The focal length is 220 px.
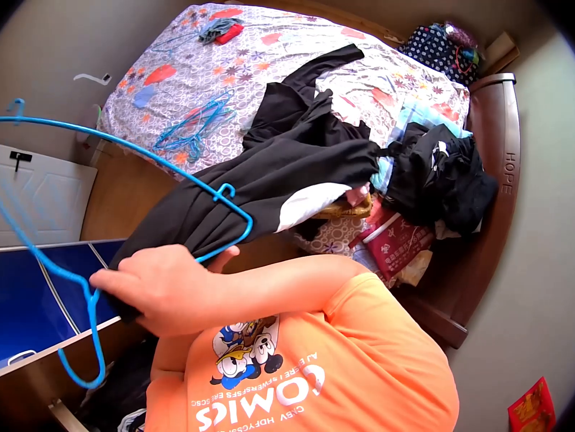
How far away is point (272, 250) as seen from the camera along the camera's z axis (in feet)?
4.89

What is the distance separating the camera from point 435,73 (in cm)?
79.8

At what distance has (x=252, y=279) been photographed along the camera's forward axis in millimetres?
229

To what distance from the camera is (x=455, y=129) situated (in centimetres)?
70.0

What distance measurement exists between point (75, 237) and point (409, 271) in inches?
100.72

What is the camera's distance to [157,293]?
5.67 inches

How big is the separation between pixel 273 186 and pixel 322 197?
15.3cm

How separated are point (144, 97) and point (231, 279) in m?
1.25

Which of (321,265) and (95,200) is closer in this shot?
(321,265)

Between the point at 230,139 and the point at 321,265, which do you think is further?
the point at 230,139

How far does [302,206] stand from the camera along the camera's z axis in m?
0.43

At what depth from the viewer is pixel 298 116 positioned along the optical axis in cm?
81.0

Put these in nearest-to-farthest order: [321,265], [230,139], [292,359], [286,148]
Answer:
1. [292,359]
2. [321,265]
3. [286,148]
4. [230,139]

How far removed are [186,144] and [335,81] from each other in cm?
73.1

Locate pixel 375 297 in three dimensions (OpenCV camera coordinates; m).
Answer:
(0.109, 0.100, 0.246)

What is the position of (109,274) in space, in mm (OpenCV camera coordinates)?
(-151, 48, 139)

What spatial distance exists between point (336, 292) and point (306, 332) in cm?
6.8

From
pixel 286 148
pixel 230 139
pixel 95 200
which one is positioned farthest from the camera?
pixel 95 200

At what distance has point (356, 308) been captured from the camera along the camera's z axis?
0.24m

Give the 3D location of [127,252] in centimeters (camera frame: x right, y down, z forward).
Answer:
(-16.0, 3.4, 17.7)

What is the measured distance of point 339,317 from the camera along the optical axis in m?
0.25

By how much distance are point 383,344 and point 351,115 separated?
0.84 m
